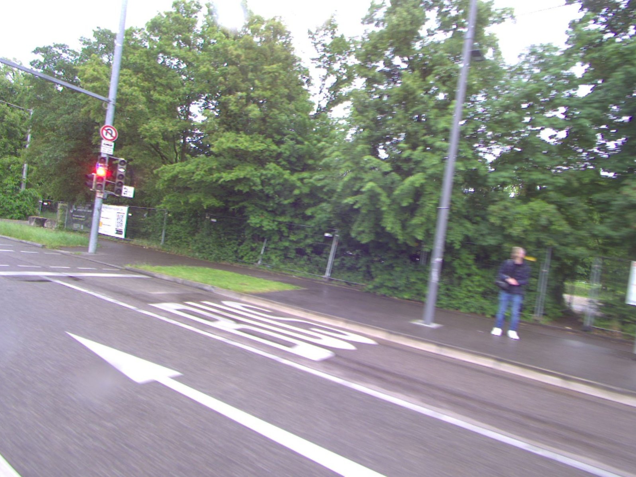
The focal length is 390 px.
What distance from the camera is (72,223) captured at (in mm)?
26033

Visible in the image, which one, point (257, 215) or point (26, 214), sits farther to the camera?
point (26, 214)

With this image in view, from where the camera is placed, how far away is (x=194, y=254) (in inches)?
737

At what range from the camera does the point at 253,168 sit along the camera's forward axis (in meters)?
15.7

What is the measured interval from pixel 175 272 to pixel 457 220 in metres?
8.94

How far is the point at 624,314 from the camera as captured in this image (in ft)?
32.4

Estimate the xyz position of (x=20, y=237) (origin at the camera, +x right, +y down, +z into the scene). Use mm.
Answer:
(-12944, -21, 17644)

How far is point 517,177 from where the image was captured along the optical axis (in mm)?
11138

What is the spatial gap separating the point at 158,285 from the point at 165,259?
678 centimetres

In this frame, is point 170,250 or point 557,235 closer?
point 557,235

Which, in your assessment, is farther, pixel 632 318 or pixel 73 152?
pixel 73 152

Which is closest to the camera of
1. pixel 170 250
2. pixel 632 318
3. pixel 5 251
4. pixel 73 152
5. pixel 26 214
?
pixel 632 318

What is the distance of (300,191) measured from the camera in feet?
50.4

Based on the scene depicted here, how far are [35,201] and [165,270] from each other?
3319 cm

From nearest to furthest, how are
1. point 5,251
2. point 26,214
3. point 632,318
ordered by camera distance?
point 632,318 < point 5,251 < point 26,214

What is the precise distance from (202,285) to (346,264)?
564 cm

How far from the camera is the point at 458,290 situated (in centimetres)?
1175

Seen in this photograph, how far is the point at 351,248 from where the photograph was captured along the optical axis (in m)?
14.4

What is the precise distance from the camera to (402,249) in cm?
1293

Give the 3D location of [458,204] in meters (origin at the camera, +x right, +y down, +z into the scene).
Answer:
(4.06, -0.95, 11.18)

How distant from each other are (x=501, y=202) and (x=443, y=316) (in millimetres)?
4462

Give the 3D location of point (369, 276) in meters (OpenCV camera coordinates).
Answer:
(1.89, 1.31, 14.20)

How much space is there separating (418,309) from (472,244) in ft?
9.79
